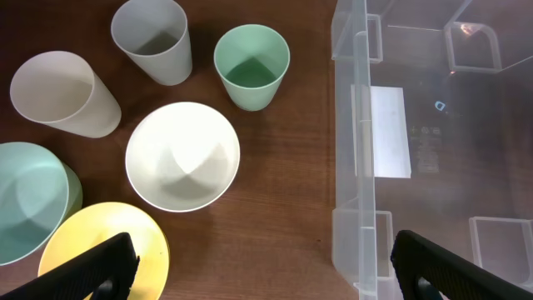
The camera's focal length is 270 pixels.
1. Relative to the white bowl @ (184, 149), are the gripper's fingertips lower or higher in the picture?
The gripper's fingertips are lower in the picture.
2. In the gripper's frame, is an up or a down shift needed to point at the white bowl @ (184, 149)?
In the end effector's frame, the vertical direction toward the white bowl @ (184, 149) is down.
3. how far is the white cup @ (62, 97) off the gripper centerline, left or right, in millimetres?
About 232 millimetres to the left, I think.
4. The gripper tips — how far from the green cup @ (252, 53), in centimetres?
Close to 27.9 centimetres.
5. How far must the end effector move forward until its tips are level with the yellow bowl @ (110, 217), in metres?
About 0.154 metres, forward only.
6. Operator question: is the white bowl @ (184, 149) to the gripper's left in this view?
Yes
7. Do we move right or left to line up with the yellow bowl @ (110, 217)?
Left, judging by the image.
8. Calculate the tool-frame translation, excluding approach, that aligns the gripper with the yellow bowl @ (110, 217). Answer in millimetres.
It's 166 millimetres to the left and 117 millimetres down in the gripper's frame.
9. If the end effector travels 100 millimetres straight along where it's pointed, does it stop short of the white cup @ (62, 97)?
Yes
